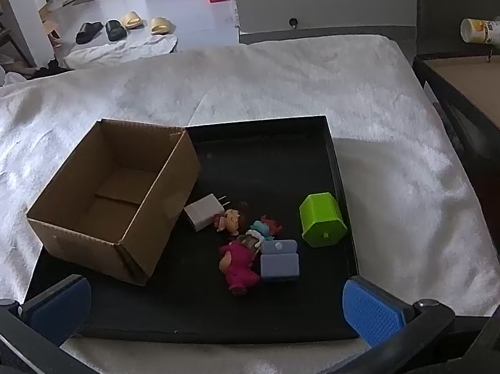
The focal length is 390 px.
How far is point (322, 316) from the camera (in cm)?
41.6
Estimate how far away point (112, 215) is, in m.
0.565
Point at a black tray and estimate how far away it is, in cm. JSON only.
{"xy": [264, 163], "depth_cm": 60.2}
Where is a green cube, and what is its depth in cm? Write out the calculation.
Location: (323, 227)
Opposite edges: (320, 193), (326, 245)
Apparent size = sqrt((326 - 320)^2 + (245 - 193)^2) = 52 px
Real size: about 6.6 cm
Depth = focal length * real size / apparent size = 390 * 6.6 / 52 = 49.5 cm
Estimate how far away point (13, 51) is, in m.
1.853
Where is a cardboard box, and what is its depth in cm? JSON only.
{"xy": [109, 208], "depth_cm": 57.5}
